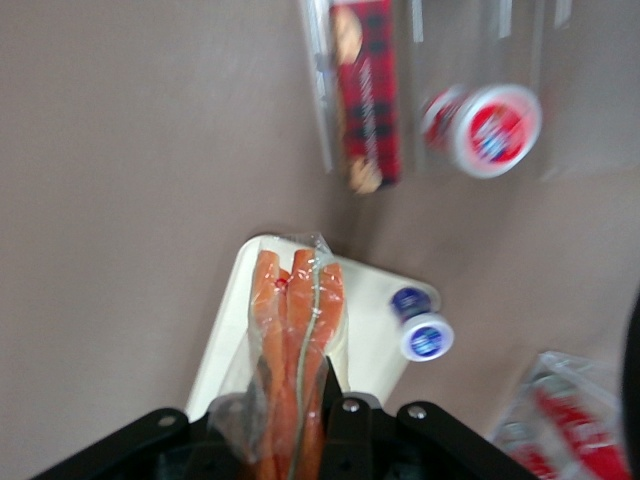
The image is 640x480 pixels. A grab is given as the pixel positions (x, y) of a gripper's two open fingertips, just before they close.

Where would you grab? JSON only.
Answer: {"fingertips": [[389, 339], [451, 311]]}

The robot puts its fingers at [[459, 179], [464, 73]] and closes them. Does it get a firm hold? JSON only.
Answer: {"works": true}

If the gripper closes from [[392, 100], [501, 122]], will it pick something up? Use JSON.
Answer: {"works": false, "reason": "finger_hits_object"}

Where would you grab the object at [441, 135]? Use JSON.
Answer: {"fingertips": [[456, 180], [500, 70]]}

